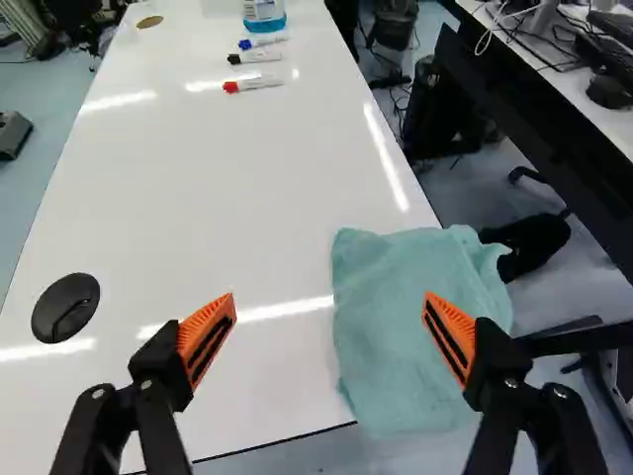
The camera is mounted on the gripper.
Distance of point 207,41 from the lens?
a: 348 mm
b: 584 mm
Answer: b
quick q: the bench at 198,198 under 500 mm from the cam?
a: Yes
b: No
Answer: a
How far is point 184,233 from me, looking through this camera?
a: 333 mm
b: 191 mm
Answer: a
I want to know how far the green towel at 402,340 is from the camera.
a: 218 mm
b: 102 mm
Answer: a
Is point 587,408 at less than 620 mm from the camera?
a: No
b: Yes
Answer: a
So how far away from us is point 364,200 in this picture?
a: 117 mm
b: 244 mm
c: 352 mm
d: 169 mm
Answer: c
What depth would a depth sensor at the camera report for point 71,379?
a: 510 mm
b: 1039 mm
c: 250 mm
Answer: c
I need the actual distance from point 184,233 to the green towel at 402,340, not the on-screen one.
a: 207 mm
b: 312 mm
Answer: b
